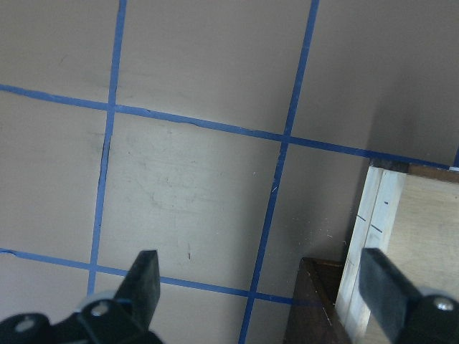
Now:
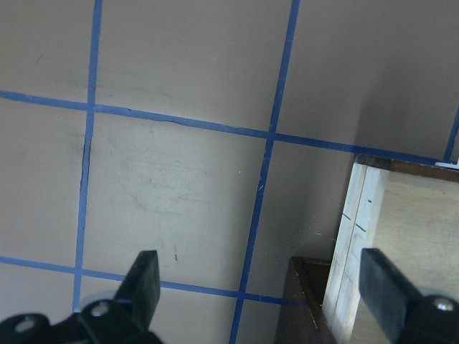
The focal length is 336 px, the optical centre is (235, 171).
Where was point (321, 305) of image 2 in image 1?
[334, 304]
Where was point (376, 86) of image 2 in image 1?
[389, 93]
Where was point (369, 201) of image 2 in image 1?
[386, 202]
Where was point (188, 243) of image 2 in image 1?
[202, 242]
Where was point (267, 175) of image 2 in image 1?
[280, 177]
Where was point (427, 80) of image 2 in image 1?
[438, 88]
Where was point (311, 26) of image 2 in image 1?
[327, 34]
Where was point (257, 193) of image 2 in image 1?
[271, 194]
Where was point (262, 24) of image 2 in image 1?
[280, 30]
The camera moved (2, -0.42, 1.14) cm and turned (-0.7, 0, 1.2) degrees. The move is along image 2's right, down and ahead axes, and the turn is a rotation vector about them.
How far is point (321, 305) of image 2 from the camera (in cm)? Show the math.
Same point in image 1: (334, 304)
Lens distortion: small
Without the rotation = (334, 304) rotated by (0.7, 0, -1.2) degrees = (336, 297)
Disparity in x = 336 − 321 = 15 px
Pixels from centre = 336 − 235 = 101 px
Depth = (focal length × move right − pixels from centre × move ahead) ÷ disparity = (336 × 2 − 101 × 1.14) ÷ 15 = (672 − 115.14) ÷ 15 = 556.86 ÷ 15 = 37.1 cm
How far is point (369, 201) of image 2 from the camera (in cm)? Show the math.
Same point in image 1: (386, 202)
Lens distortion: small
Without the rotation = (386, 202) rotated by (0.7, 0, -1.2) degrees = (386, 195)
Disparity in x = 386 − 369 = 17 px
Pixels from centre = 386 − 235 = 151 px
Depth = (focal length × move right − pixels from centre × move ahead) ÷ disparity = (336 × 2 − 151 × 1.14) ÷ 17 = (672 − 172.14) ÷ 17 = 499.86 ÷ 17 = 29.4 cm
